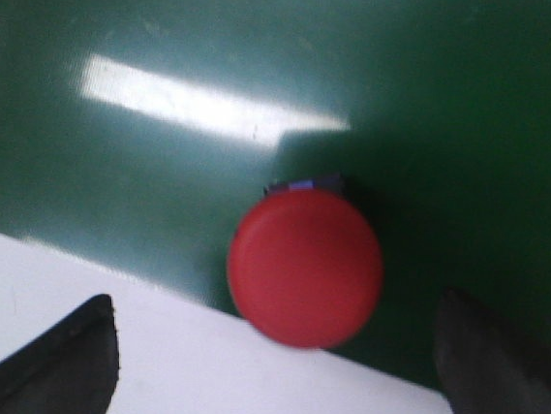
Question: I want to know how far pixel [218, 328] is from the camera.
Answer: 274 millimeters.

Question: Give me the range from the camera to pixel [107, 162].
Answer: 196 millimeters.

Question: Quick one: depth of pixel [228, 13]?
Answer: 184 millimeters.

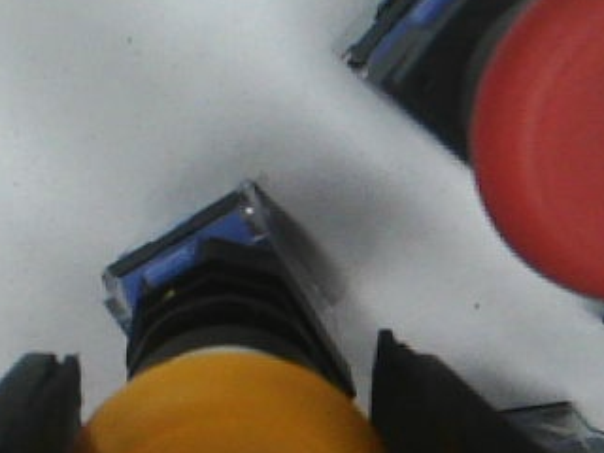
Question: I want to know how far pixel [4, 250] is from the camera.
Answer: 169 millimeters.

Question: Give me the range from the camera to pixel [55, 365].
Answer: 115 millimeters.

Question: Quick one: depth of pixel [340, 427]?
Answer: 104 millimeters.

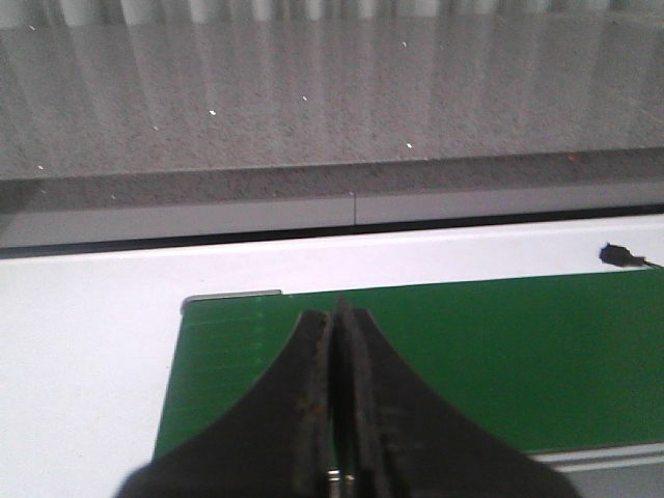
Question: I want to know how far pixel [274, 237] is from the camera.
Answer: 595 millimeters.

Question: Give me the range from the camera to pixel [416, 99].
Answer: 685 millimeters.

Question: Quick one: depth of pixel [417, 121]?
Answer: 623 millimeters.

